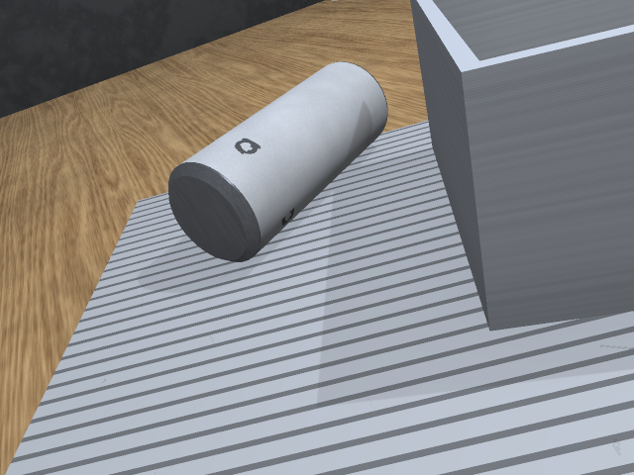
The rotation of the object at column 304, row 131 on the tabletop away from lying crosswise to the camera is 57 degrees.
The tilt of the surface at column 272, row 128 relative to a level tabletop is 29 degrees.
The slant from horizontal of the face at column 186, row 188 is 90 degrees.
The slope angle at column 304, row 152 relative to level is 70 degrees.
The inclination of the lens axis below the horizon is 31 degrees.
